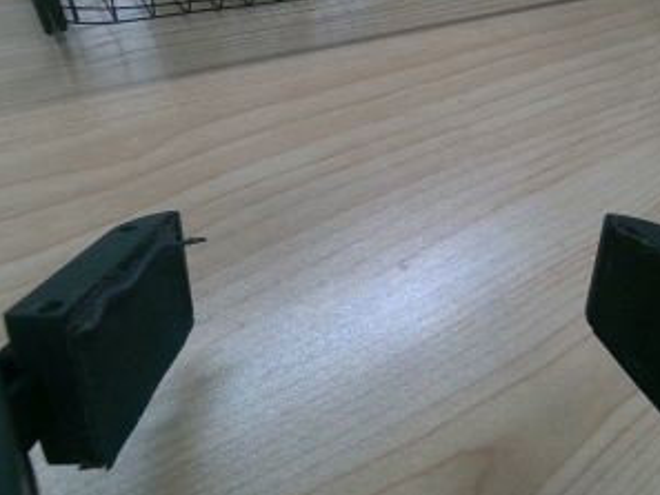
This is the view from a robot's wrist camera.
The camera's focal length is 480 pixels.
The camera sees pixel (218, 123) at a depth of 16.5 cm.
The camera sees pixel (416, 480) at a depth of 11.0 cm.
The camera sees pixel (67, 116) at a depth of 15.8 cm.
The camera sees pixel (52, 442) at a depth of 6.9 cm.
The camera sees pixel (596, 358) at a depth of 13.3 cm.
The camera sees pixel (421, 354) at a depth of 12.8 cm.
